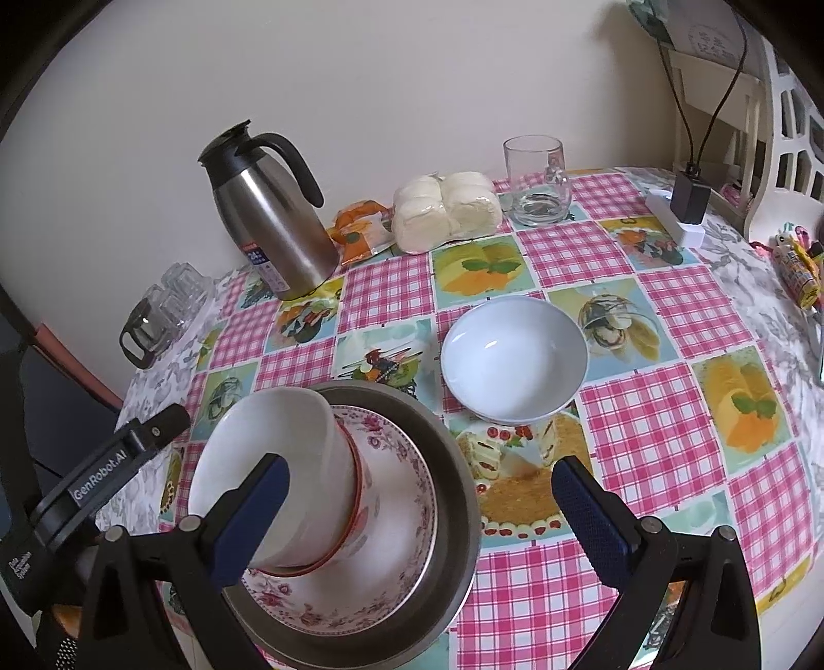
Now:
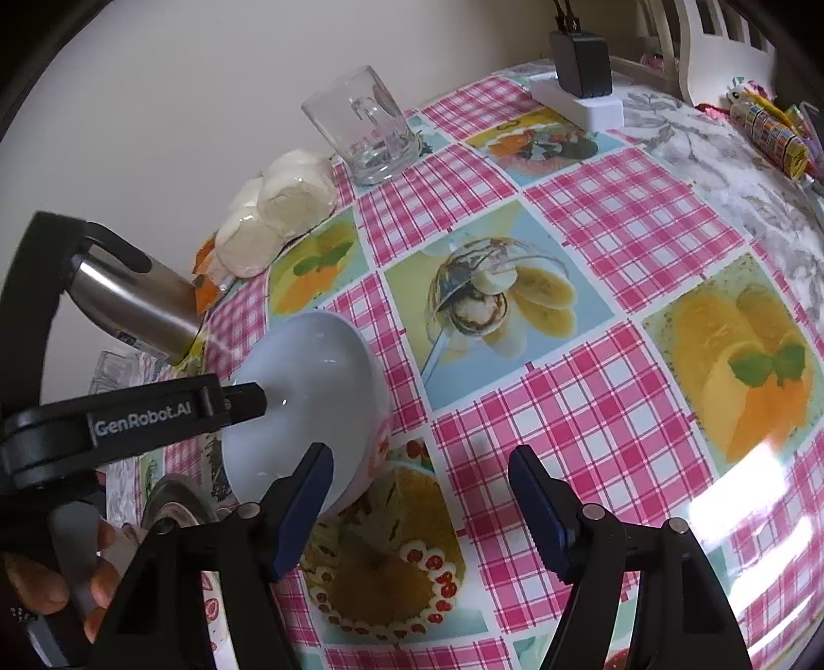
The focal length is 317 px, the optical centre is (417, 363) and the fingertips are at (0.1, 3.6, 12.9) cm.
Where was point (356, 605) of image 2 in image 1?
[505, 510]
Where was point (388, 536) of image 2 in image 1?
[543, 455]
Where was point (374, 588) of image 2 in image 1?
[525, 495]
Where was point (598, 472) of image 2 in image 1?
[665, 432]
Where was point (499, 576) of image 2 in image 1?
[614, 484]
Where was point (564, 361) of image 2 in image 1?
[653, 373]
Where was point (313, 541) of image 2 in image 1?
[474, 458]
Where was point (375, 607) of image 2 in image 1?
[523, 510]
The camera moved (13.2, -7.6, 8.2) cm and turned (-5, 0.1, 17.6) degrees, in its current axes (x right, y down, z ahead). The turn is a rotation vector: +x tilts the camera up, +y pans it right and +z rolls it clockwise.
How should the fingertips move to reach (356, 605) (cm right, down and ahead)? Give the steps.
In image 1: (505, 510)
Lens distortion: too large to triangulate
Estimated depth ≈ 14.5 cm
Right of the camera ≈ -3.6 cm
Down from the camera ≈ 14.4 cm
Offset = (right, down, depth) - fingertips = (-3.6, 14.4, 14.5) - (0.1, 3.6, 12.9) = (-3.7, 10.8, 1.6) cm
Is that point where the fingertips would close? no
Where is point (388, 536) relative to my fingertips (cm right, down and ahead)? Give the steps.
In image 1: (543, 455)
Lens distortion: too large to triangulate
Estimated depth ≈ 15.6 cm
Right of the camera ≈ -1.6 cm
Down from the camera ≈ 9.5 cm
Offset = (right, down, depth) - fingertips = (-1.6, 9.5, 15.6) - (0.1, 3.6, 12.9) = (-1.7, 5.9, 2.7) cm
Is that point where the fingertips would close? no
